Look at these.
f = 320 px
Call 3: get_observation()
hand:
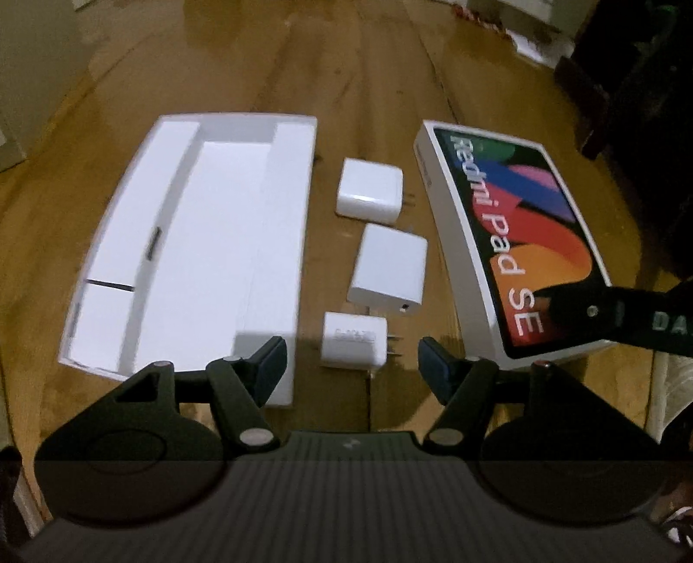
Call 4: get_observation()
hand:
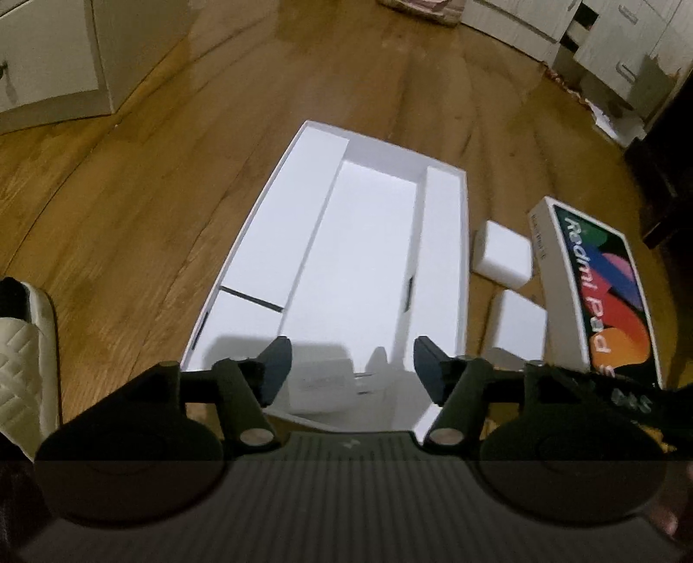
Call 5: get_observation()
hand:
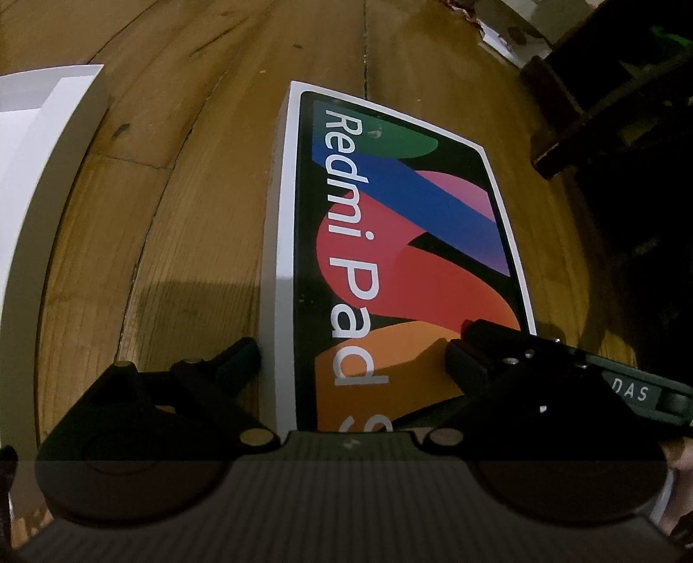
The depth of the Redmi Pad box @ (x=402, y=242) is 17.1 centimeters.
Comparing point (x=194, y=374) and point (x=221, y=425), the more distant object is point (x=194, y=374).
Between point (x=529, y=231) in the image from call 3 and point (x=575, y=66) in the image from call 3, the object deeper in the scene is point (x=575, y=66) in the image from call 3.
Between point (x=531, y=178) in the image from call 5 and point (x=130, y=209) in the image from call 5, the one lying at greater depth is point (x=531, y=178) in the image from call 5.
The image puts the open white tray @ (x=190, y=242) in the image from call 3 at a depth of 24.0 centimeters.
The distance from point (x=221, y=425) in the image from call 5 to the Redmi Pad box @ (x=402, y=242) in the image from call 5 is 13.2 centimeters.
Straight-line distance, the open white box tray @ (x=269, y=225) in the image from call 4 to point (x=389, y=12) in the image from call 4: 91.7 centimeters.
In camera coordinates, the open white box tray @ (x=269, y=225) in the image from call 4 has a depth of 22.5 centimeters.
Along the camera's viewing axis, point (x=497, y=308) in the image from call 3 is 21.5 centimeters out.
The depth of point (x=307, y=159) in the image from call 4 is 26.8 centimeters.
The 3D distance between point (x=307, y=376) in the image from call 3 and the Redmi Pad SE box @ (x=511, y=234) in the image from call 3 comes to 20.3 centimeters.
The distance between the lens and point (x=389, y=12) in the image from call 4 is 71.9 centimeters.
